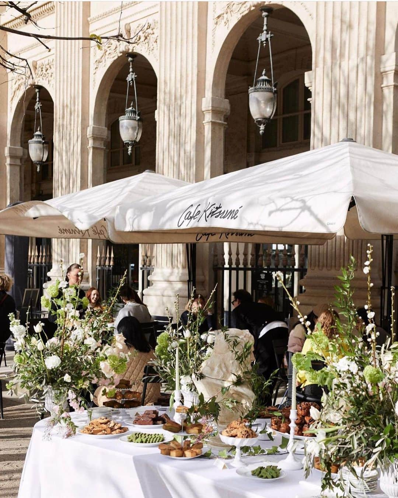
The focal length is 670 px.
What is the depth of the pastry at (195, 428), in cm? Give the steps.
Edges: (185, 430), (202, 428)
True size ≈ 10.1 cm
Apparent size = √((202 − 185)² + (430 − 428)²) = 17 px
Distance from the camera = focal length × true size / apparent size = 670 × 10.1 / 17 = 398.1 cm
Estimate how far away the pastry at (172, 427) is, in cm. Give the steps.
Edges: (164, 424), (181, 430)
True size ≈ 10.9 cm
Apparent size = √((181 − 164)² + (430 − 424)²) = 18 px
Distance from the camera = focal length × true size / apparent size = 670 × 10.9 / 18 = 405.7 cm
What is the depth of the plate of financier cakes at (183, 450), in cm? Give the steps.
Edges: (158, 447), (203, 450)
True size ≈ 24.3 cm
Apparent size = √((203 − 158)² + (450 − 447)²) = 45 px
Distance from the camera = focal length × true size / apparent size = 670 × 24.3 / 45 = 361.8 cm
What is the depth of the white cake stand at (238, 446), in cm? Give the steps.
Edges: (219, 436), (257, 437)
True size ≈ 20.4 cm
Apparent size = √((257 − 219)² + (437 − 436)²) = 38 px
Distance from the camera = focal length × true size / apparent size = 670 × 20.4 / 38 = 359.7 cm
